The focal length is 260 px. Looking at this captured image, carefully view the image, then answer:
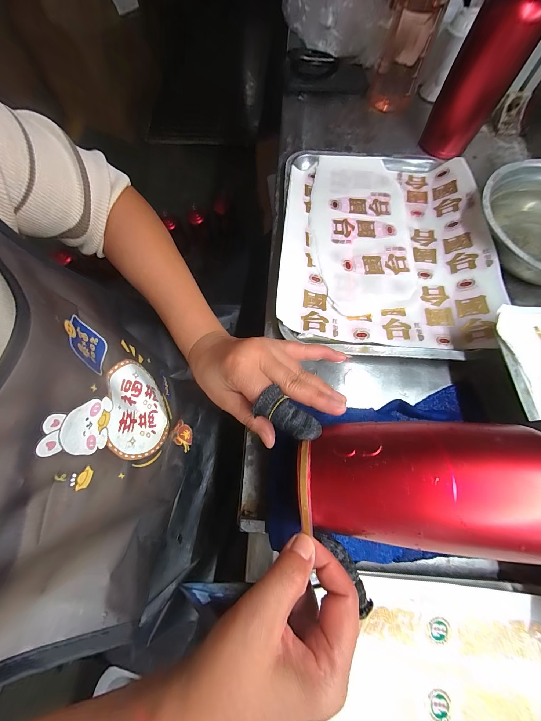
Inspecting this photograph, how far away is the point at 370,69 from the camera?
0.533 meters

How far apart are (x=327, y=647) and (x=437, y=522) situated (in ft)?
0.314

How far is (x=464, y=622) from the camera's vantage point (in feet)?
0.714

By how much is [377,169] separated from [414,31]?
27.6 cm

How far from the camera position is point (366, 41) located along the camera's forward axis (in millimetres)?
563

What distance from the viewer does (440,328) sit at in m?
0.326

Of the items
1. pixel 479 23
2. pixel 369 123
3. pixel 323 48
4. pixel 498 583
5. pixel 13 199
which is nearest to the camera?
pixel 13 199

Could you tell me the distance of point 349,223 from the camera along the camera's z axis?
0.389 m

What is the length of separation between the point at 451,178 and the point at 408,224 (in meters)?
0.098

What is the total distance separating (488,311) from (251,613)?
37.7 cm

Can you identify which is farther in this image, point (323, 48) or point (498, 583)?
point (323, 48)

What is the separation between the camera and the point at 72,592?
0.128m

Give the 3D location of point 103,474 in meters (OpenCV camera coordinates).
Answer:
(-0.122, 0.084, 0.191)

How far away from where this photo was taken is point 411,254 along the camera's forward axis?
371 millimetres

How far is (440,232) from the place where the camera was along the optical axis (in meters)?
0.381

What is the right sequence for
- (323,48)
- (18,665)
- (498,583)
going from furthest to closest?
(323,48), (498,583), (18,665)

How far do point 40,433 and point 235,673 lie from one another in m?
0.166

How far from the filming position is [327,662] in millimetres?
138

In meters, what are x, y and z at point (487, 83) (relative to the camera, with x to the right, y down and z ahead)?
(0.306, -0.389, 0.382)

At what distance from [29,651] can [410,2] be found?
83.5cm

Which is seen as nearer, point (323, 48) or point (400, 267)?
point (400, 267)

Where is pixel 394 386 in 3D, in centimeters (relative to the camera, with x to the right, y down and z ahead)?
(14.5, 3.1, 31.1)

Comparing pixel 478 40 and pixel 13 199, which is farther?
pixel 478 40
